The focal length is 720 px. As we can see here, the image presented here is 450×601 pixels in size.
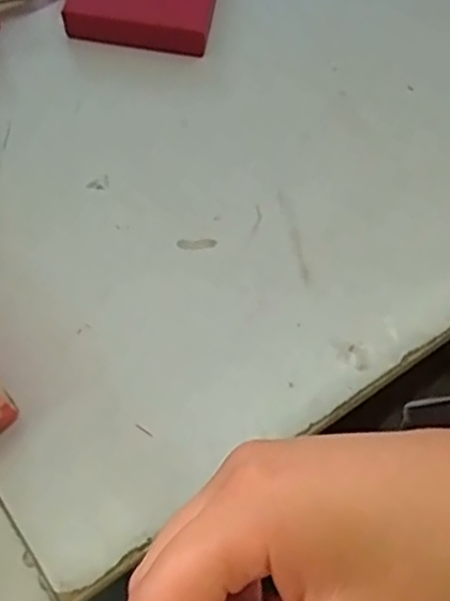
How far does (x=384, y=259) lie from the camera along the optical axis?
42.2cm

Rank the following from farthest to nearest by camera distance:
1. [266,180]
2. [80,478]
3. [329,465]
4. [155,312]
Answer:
[266,180] → [155,312] → [80,478] → [329,465]

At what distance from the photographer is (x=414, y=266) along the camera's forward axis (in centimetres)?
42.1

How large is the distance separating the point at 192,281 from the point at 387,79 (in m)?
0.19

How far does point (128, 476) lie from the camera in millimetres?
363

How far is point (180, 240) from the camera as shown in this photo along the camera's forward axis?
16.36 inches

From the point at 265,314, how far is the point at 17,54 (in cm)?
23.3

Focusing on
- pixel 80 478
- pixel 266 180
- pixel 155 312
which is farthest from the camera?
pixel 266 180

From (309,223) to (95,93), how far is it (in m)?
0.16

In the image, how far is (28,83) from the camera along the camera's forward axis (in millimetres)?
450

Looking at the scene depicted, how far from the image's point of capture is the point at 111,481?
14.23 inches

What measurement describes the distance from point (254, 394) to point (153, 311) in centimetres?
7.2

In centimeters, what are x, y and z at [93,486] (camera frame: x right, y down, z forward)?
(-6.6, 9.4, 36.0)

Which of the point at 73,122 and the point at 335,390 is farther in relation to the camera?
the point at 73,122

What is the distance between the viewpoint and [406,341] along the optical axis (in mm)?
398

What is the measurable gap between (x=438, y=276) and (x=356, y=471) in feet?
0.83

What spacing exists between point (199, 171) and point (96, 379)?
141mm

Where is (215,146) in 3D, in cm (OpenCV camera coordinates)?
(-0.6, -9.5, 44.5)

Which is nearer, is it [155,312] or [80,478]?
[80,478]

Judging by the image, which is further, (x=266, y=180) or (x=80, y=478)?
(x=266, y=180)

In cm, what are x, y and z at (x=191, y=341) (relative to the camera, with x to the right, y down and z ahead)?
(-1.8, 2.2, 39.2)

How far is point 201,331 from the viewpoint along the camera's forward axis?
0.39 meters

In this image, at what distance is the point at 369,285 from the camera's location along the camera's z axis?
0.41 m
